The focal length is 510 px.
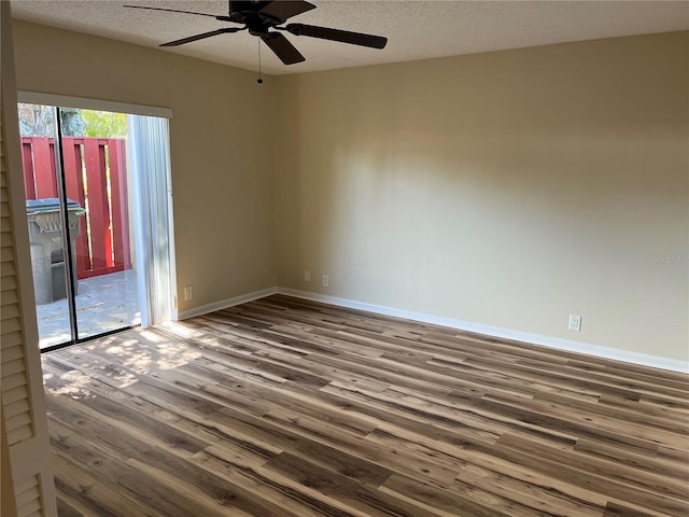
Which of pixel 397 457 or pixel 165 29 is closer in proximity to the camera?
pixel 397 457

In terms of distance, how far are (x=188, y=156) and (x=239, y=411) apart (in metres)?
2.70

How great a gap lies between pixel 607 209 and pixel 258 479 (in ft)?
10.8

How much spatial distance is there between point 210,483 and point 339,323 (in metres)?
2.61

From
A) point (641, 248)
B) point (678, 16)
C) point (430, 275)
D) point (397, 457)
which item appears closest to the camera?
point (397, 457)

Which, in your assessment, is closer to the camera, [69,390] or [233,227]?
[69,390]

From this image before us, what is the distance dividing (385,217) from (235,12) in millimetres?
3127

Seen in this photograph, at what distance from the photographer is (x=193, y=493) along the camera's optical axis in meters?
2.46

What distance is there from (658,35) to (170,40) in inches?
145

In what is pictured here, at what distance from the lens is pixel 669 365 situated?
3965 mm

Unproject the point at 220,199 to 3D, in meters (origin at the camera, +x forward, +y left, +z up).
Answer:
(5.30, 1.29, 0.61)

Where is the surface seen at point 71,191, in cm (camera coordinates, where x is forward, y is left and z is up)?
(428, 229, 56)

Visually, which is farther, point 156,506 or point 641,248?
point 641,248

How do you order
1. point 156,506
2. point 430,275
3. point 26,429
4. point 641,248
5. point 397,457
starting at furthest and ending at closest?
point 430,275
point 641,248
point 397,457
point 156,506
point 26,429

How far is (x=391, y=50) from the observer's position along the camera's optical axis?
436cm

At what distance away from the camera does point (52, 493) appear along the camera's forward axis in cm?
135

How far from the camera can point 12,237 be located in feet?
3.81

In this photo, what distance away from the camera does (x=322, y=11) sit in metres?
3.23

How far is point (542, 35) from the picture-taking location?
3.82 metres

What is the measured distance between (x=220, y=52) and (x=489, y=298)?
3.29 meters

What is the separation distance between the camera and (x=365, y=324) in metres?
4.99

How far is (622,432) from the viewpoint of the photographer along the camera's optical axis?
3055mm

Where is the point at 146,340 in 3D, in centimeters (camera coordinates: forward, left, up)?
(448, 173, -72)
